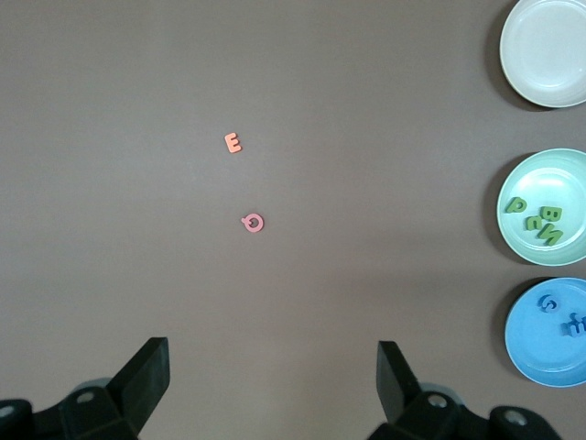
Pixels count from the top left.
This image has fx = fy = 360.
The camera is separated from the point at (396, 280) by 64 centimetres.
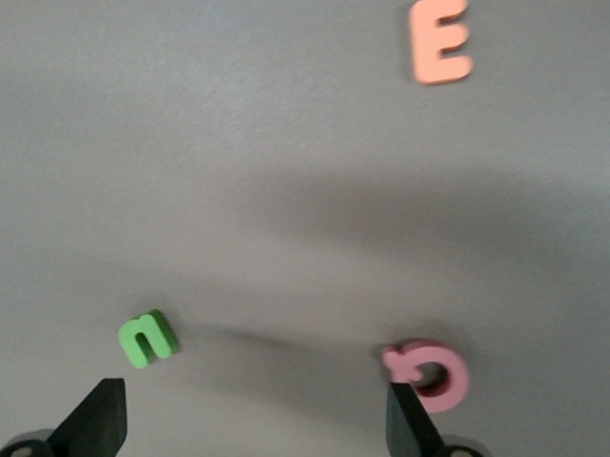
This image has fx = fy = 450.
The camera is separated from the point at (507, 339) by 20 centimetres.
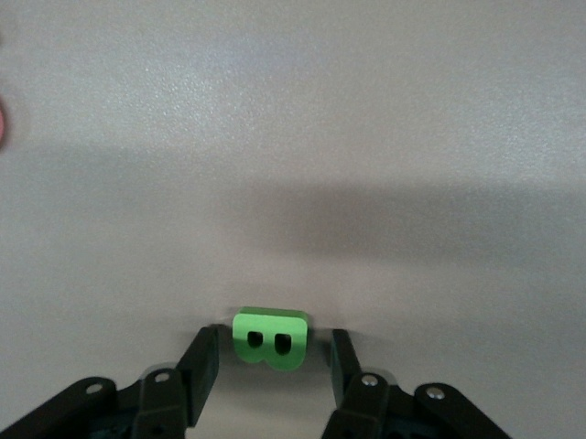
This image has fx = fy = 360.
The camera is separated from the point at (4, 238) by 15 centimetres.
